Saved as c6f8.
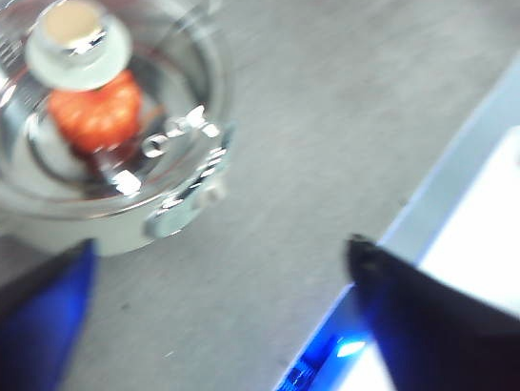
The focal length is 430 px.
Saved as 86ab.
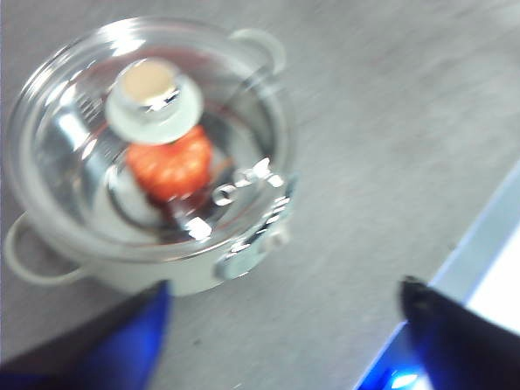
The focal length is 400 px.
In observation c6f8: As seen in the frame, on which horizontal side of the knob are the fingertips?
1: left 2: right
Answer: 2
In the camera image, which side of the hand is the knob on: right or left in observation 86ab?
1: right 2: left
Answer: 2
